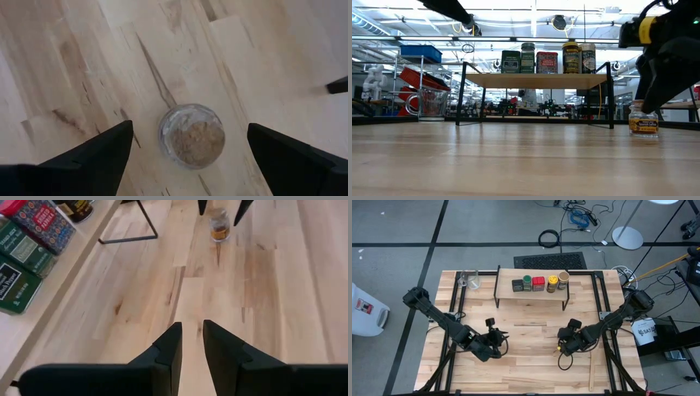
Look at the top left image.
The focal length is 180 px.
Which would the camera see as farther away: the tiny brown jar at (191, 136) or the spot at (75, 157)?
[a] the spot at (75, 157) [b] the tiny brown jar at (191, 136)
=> b
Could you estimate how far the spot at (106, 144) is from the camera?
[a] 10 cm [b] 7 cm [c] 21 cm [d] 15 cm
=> b
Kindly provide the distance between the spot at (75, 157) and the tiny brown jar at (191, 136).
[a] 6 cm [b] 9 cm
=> a
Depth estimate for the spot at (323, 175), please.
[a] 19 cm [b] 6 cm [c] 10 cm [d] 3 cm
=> b
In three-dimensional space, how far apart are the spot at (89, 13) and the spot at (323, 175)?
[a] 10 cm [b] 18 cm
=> b
